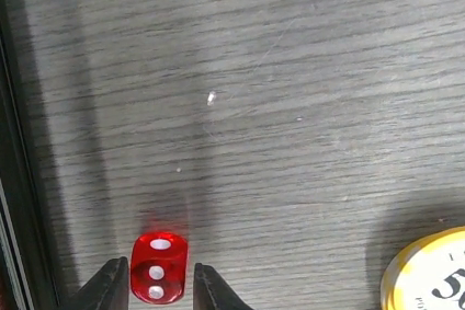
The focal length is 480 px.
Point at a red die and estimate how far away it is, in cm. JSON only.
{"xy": [159, 249], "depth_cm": 14.3}
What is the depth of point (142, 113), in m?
0.14
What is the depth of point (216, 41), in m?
0.13
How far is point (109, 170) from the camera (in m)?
0.15
